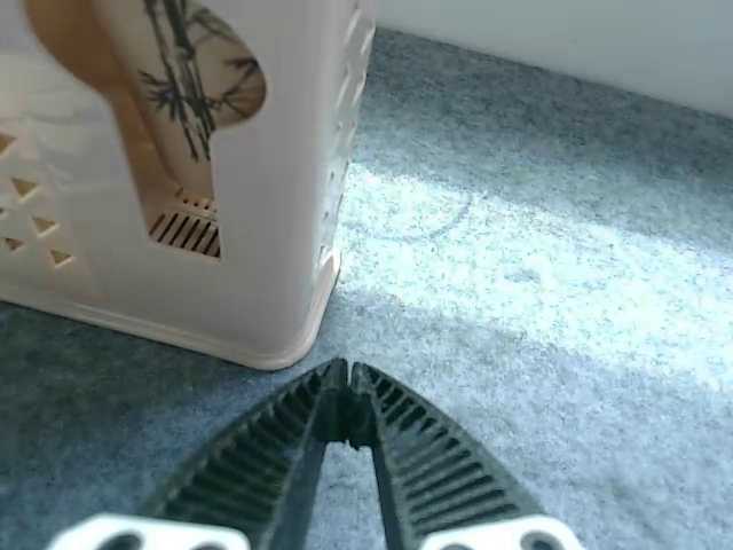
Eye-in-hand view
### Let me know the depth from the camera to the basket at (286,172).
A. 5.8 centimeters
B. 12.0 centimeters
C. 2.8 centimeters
B

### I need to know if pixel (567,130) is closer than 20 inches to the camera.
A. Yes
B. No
A

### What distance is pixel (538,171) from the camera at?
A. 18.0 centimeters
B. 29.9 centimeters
B

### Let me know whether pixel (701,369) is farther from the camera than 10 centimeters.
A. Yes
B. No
A

